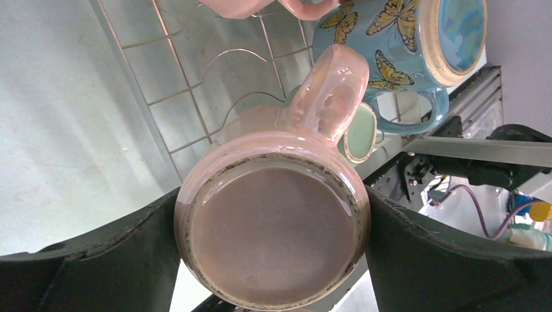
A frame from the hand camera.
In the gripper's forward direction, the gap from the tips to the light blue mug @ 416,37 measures 8.9 cm.
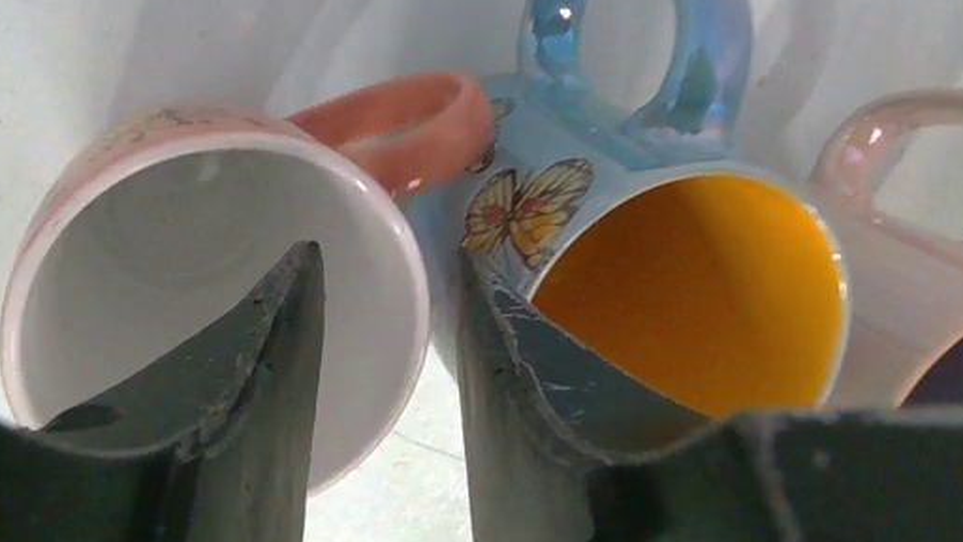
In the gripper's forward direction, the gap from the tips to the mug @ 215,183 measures 6.6 cm.
